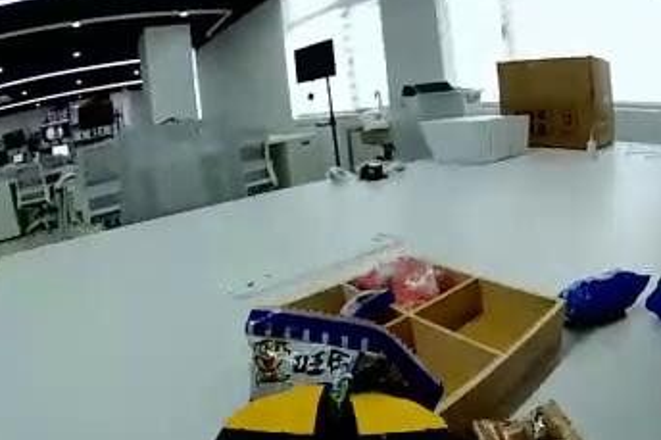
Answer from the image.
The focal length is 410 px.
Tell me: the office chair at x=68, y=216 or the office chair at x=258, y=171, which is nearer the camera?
the office chair at x=68, y=216
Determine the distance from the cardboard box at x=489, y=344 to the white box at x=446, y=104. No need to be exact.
234 cm
